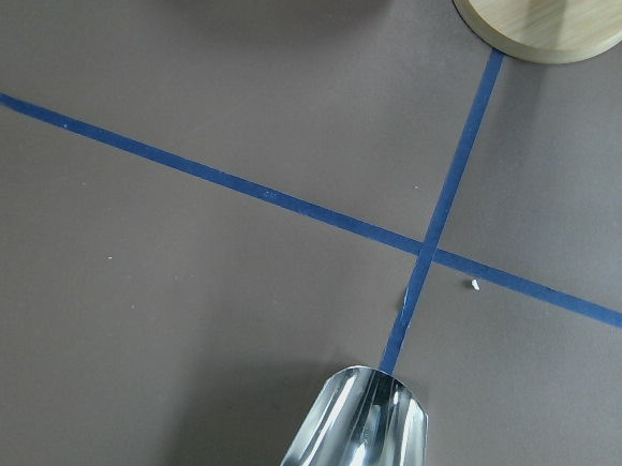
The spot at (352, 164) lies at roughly 361 mm from the camera.
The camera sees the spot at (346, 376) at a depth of 335 mm.
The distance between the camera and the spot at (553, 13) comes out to 348 mm.
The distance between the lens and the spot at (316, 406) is 327 mm.
